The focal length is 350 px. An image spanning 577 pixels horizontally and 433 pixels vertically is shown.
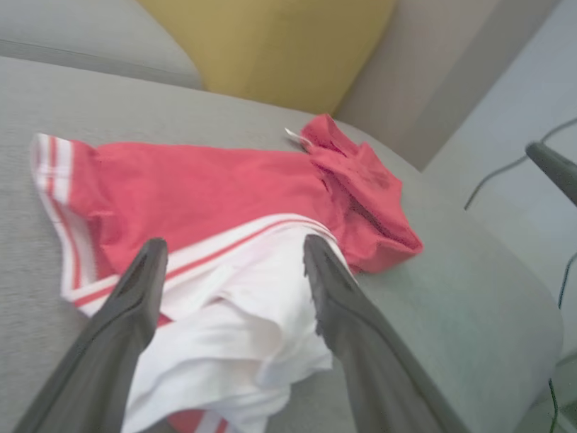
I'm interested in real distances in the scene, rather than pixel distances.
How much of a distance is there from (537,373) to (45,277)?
45.6 centimetres

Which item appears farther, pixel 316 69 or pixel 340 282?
pixel 316 69

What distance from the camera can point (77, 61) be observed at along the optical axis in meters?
0.468

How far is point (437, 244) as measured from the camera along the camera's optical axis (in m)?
0.440

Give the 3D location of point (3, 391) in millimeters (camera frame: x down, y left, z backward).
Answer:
(68, 109, -115)

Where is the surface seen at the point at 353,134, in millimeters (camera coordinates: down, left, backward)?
(-154, -119, -674)

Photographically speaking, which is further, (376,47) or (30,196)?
(376,47)

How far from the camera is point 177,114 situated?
34.8 cm

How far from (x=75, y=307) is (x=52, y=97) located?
0.686 feet

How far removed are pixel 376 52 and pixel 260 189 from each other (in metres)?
0.684

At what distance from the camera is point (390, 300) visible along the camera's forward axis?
0.301 m

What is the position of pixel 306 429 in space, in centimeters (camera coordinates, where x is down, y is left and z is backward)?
(11.3, -1.0, -18.4)

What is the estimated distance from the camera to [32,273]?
0.150 metres

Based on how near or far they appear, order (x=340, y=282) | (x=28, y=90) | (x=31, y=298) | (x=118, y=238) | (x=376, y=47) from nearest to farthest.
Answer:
1. (x=340, y=282)
2. (x=31, y=298)
3. (x=118, y=238)
4. (x=28, y=90)
5. (x=376, y=47)

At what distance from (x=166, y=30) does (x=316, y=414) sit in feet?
2.844

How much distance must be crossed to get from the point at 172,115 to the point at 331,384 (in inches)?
11.11

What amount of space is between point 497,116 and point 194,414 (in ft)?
3.238

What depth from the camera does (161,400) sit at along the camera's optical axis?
11.6cm

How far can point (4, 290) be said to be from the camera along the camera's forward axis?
5.43 inches

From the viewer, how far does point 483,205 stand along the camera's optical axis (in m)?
0.936

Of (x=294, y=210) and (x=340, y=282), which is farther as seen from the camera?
(x=294, y=210)

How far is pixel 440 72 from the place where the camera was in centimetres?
73.0

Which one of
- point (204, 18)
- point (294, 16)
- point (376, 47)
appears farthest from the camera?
point (376, 47)
